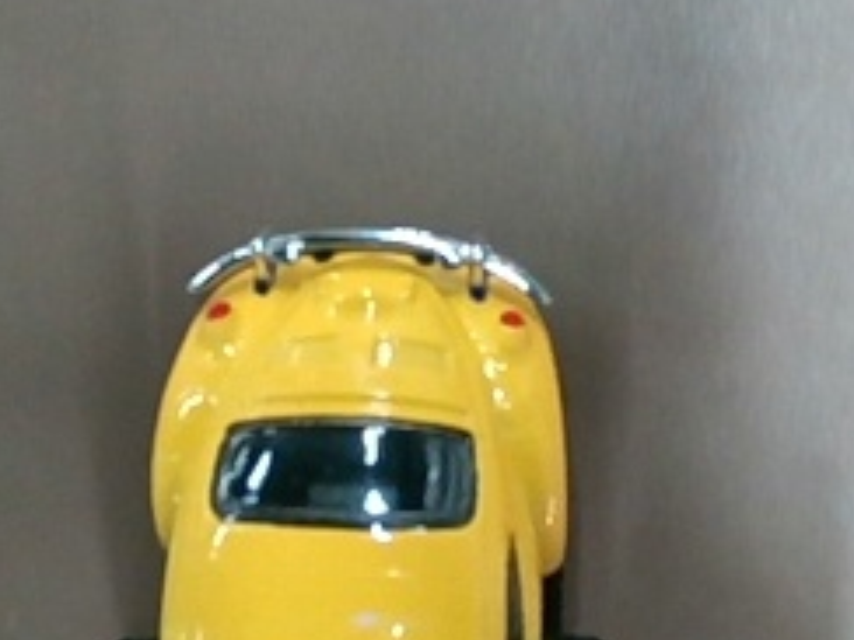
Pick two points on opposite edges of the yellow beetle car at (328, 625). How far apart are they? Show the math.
True span ≈ 3.7 cm
Opposite edges: (161, 624), (539, 627)
Span in pixels = √((539 − 161)² + (627 − 624)²) = 378 px
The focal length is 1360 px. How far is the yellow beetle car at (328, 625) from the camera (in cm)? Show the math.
Distance from the camera = focal length × true span / span in pixels = 1360 × 3.7 / 378 = 13.3 cm
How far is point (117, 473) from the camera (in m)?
0.16
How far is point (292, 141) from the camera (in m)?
0.15
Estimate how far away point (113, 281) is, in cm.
15.7
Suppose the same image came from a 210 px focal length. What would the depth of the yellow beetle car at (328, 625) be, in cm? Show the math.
Distance from the camera = focal length × true span / span in pixels = 210 × 3.7 / 378 = 2.1 cm
